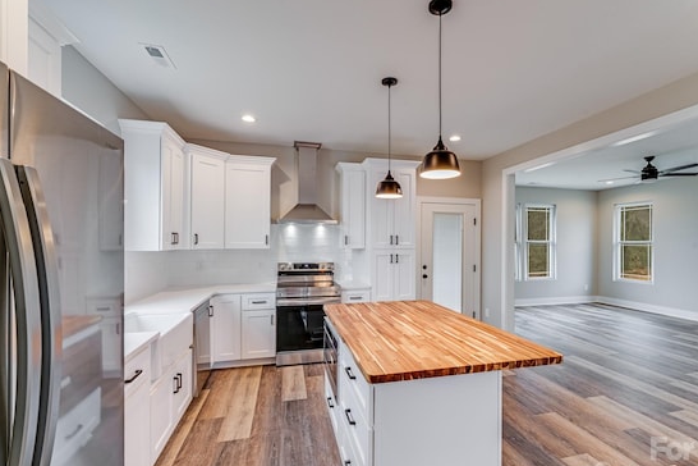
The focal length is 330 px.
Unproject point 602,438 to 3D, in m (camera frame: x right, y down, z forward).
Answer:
(1.90, 1.54, 2.29)

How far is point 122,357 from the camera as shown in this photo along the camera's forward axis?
1.20 m

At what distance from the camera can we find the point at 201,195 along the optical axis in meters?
3.90

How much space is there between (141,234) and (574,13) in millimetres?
3633

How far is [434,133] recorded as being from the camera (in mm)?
4000

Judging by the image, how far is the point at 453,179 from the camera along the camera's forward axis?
5074 mm

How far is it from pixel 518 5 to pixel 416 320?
1.99 metres

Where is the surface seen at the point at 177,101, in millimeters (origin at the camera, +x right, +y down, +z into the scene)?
(-1633, -1254, 3331)

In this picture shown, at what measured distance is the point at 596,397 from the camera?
2.90 m

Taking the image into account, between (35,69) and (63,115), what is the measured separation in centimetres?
81

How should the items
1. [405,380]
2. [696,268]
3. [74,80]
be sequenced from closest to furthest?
1. [405,380]
2. [74,80]
3. [696,268]

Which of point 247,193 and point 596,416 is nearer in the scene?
point 596,416

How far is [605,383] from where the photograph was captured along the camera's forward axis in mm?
3192

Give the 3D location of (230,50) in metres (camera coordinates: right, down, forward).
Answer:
(-0.82, -1.28, 2.41)

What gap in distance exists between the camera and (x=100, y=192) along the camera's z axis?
3.49 feet

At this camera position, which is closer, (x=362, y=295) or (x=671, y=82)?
(x=671, y=82)

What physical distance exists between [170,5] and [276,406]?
3.05 meters

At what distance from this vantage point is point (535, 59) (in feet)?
7.67

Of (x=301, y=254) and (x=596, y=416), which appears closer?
(x=596, y=416)

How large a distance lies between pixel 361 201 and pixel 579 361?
3.38m

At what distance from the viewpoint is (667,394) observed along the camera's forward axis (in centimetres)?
291

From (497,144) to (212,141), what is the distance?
3789mm

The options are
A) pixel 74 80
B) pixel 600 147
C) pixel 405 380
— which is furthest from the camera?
pixel 600 147
